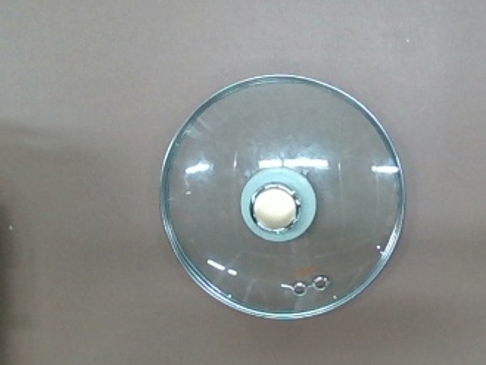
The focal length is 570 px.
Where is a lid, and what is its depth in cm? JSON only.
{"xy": [282, 192], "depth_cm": 50.4}
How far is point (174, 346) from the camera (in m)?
0.585
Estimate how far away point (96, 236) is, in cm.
57.8
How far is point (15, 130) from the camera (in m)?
0.572
